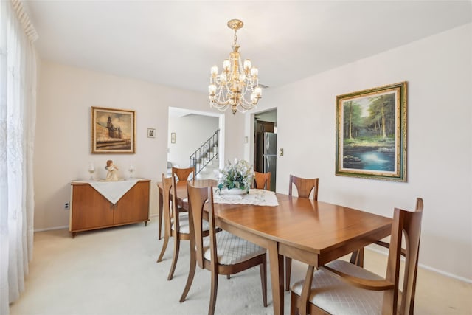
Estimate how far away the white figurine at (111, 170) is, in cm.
357.4
